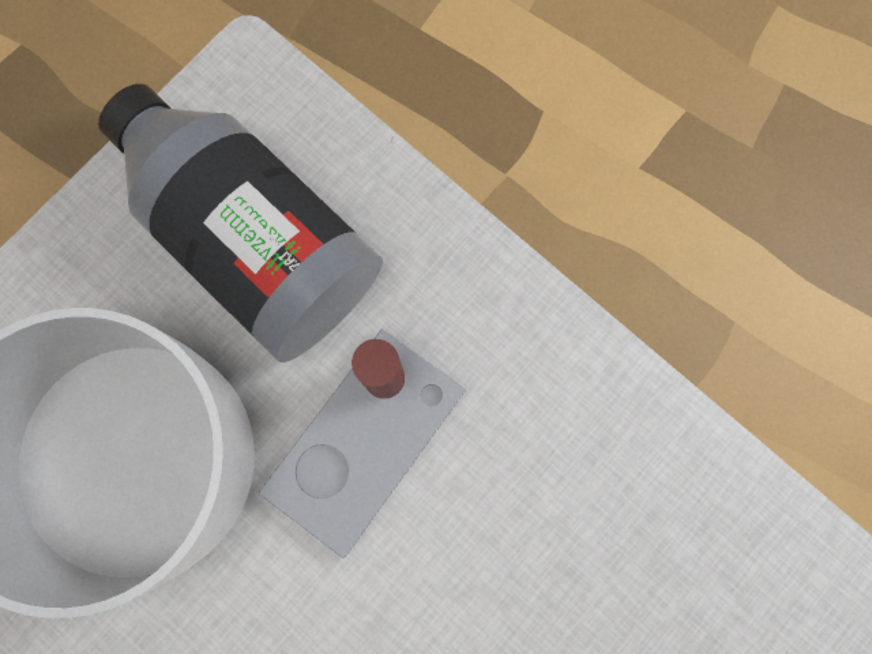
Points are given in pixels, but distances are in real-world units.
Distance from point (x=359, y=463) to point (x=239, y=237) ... 4.4 inches
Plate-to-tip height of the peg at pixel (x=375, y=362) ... 2.2 inches
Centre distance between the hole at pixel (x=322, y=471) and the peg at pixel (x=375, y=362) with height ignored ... 2.0 inches
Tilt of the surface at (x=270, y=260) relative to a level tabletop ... 8 degrees
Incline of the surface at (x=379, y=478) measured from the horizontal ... 0 degrees
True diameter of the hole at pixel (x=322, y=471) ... 0.9 inches
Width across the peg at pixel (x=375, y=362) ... 0.7 inches
